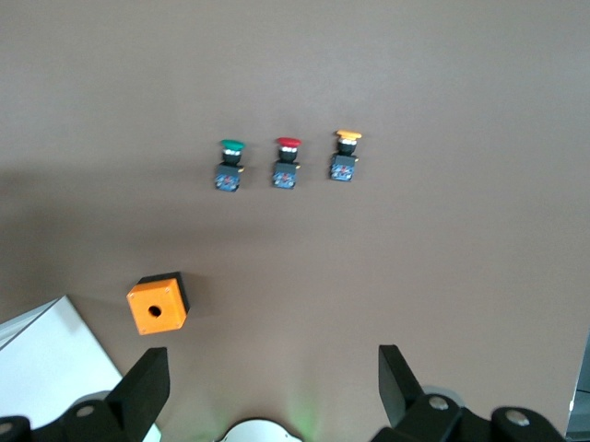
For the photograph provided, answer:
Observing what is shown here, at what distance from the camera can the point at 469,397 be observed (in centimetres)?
74.0

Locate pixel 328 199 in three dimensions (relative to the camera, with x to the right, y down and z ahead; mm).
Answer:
(54, -39, 607)

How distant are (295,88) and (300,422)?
65.1 cm

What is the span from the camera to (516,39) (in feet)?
1.80

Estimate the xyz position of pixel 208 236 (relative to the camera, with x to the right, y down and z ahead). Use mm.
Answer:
(-152, 24, 616)

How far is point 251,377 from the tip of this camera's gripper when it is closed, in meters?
0.60

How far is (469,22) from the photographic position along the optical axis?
53.9 cm

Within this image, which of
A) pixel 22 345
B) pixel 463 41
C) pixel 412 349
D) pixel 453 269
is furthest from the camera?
pixel 412 349

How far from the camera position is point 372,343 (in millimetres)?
691

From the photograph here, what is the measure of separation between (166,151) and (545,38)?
622mm

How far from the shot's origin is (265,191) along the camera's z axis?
0.60 meters

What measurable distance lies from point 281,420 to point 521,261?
0.57 metres

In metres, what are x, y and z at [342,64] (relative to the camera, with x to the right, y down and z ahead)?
(0.070, -0.243, 0.548)

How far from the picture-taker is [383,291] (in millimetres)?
661

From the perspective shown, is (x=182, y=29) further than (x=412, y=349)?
No

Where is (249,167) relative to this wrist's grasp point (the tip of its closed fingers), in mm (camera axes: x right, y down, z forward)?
(-67, -151, 423)

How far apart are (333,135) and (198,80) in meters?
0.23

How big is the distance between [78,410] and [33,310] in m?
0.66

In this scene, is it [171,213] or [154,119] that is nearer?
[154,119]

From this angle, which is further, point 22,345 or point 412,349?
point 412,349

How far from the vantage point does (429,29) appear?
1.767ft

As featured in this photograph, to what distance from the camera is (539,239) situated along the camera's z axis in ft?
2.12

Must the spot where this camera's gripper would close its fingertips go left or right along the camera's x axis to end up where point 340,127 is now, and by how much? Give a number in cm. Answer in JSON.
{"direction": "right", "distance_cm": 8.1}

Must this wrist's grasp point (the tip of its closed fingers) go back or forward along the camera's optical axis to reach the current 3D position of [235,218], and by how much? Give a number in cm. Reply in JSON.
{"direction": "forward", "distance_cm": 44.6}

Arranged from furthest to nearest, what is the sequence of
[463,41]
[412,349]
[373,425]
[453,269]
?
[373,425] → [412,349] → [453,269] → [463,41]

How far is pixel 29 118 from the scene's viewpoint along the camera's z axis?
54.9 cm

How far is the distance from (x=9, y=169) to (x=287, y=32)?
1.613 ft
